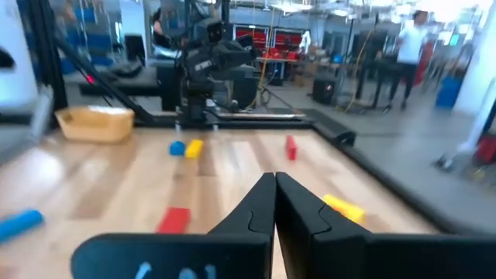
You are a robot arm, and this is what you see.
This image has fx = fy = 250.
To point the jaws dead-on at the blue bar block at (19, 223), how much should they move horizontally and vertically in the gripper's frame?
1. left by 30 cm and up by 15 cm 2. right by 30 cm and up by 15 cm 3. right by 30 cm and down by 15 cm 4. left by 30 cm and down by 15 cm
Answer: 4.
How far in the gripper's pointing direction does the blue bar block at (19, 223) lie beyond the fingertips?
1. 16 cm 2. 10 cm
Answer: 1.
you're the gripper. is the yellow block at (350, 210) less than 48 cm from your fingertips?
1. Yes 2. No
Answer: 1.
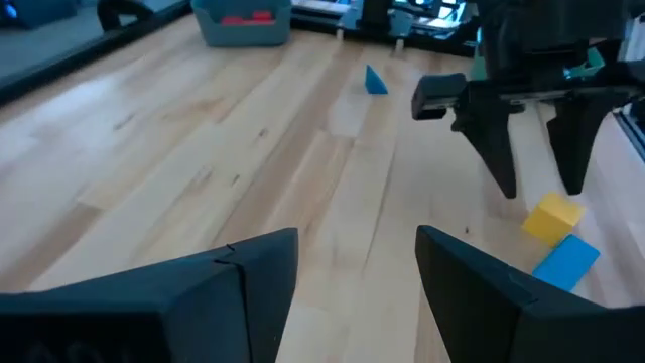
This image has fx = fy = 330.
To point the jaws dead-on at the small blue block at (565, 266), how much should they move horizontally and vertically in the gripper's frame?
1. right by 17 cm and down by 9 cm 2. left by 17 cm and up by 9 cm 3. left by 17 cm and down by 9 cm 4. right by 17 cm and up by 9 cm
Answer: 1.
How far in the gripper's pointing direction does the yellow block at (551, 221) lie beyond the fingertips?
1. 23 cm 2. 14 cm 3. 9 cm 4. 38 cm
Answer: 2.
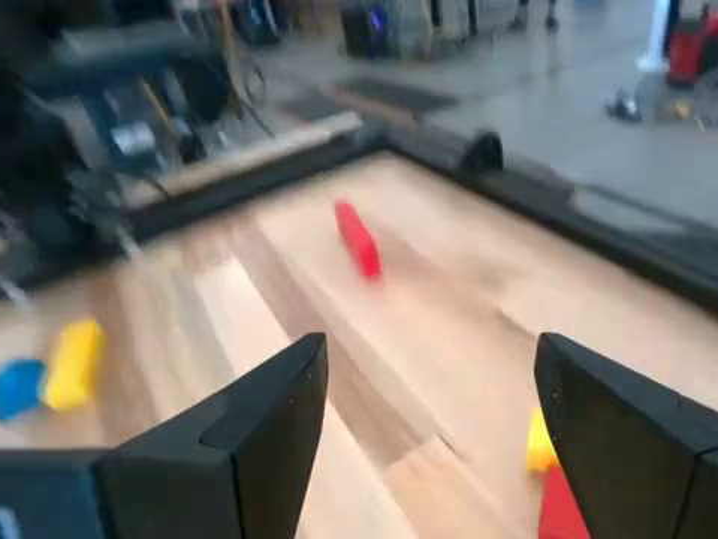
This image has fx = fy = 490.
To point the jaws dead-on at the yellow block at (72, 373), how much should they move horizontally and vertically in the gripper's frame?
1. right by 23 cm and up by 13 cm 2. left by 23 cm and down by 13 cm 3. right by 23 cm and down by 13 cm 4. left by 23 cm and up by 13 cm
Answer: 2.
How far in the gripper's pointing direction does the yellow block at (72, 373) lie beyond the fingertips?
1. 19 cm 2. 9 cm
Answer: 1.
